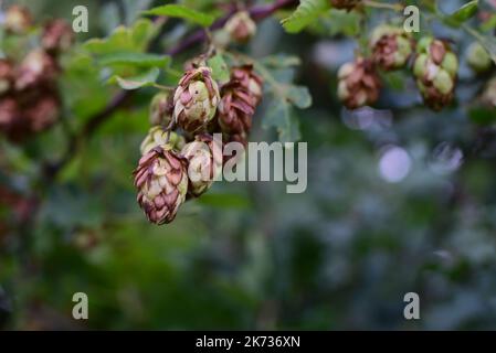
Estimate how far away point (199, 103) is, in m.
0.473
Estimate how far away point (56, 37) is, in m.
0.655
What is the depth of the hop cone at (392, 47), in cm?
54.0
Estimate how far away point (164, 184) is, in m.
0.468
